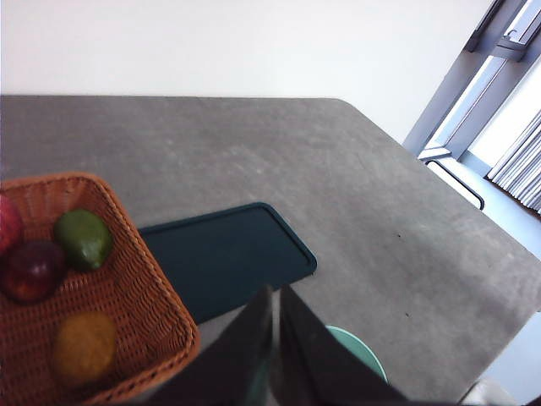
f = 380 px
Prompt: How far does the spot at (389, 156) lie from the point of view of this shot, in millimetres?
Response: About 1065 mm from the camera.

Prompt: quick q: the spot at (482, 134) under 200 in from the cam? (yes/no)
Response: yes

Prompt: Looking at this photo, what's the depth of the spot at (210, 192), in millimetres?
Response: Looks like 669 mm.

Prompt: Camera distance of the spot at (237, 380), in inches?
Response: Depth: 2.9 in.

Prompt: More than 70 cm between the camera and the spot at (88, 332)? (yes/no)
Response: no

